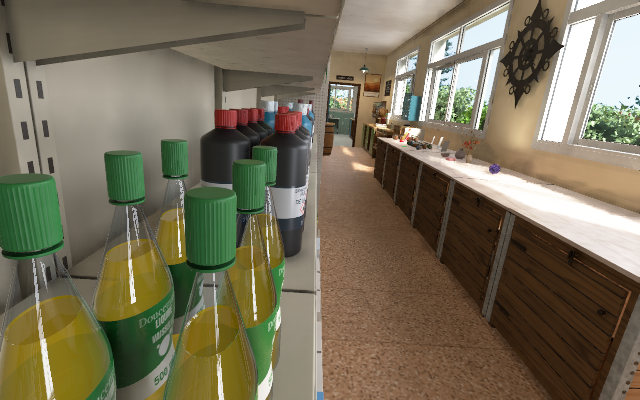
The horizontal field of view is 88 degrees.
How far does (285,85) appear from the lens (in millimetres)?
2117

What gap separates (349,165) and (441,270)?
5343mm

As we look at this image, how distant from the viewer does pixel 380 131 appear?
8.768 meters

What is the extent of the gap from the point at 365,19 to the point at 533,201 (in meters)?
5.943

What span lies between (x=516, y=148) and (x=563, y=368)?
2701 mm

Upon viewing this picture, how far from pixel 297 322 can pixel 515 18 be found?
475.5 centimetres

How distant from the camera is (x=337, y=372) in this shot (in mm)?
1785

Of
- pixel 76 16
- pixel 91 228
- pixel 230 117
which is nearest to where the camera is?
pixel 76 16

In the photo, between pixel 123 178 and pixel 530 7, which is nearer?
pixel 123 178

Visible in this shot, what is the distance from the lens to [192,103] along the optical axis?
41.12 inches

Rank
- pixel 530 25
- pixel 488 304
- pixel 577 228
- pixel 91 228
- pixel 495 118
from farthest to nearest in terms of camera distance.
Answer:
pixel 495 118 > pixel 530 25 > pixel 488 304 > pixel 577 228 > pixel 91 228

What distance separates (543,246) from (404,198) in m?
2.727

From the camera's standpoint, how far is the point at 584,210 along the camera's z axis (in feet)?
7.311

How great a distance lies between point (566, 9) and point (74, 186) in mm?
4059

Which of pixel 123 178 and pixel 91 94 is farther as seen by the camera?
pixel 91 94

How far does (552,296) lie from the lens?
1.710 m

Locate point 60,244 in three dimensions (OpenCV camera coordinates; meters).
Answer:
(-0.122, 0.021, 0.156)

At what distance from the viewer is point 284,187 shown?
557mm

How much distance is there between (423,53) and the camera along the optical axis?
727.3 centimetres

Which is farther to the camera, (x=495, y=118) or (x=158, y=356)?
(x=495, y=118)

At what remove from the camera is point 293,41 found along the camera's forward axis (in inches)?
22.61

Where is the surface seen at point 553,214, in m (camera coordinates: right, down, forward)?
(1.442, 0.090, 2.053)

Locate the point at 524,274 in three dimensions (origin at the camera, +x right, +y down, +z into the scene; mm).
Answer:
(1194, 435, 1939)
